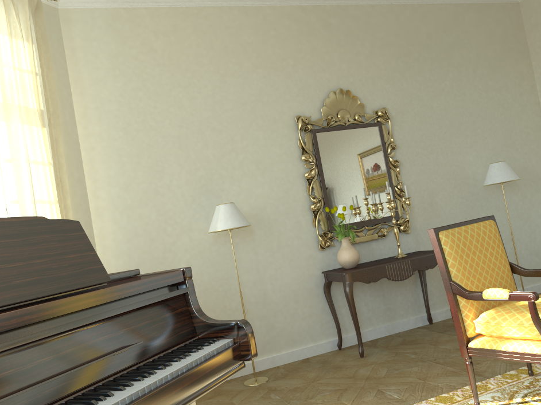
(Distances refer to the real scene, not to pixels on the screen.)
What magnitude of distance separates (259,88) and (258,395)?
9.28ft

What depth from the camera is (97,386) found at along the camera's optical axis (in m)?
1.60

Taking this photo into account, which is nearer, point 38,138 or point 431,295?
point 38,138

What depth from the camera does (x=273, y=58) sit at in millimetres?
5092

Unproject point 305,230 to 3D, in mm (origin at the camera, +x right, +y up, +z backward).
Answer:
(344, -276, -4993)

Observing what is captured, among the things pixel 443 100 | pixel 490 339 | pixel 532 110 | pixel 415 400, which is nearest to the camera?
pixel 490 339

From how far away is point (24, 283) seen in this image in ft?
5.09

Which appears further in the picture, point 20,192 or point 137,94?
point 137,94

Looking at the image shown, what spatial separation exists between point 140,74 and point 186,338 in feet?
10.6

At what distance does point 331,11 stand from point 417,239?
258cm

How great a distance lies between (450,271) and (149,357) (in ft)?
6.29

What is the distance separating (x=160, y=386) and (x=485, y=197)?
505cm

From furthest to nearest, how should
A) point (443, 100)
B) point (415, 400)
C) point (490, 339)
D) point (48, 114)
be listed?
point (443, 100), point (48, 114), point (415, 400), point (490, 339)

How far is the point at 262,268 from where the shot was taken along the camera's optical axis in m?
4.81

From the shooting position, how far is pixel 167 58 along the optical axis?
4.74 metres

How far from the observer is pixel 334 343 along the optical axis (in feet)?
16.2

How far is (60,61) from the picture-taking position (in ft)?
14.4

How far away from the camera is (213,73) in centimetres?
487

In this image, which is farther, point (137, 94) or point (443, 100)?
point (443, 100)

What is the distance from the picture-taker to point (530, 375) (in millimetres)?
3313

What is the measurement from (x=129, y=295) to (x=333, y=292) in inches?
135

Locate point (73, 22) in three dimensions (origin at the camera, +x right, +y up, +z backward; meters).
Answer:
(-1.74, 1.59, -4.50)

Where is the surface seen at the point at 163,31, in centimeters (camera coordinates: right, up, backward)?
(-99, 160, -476)
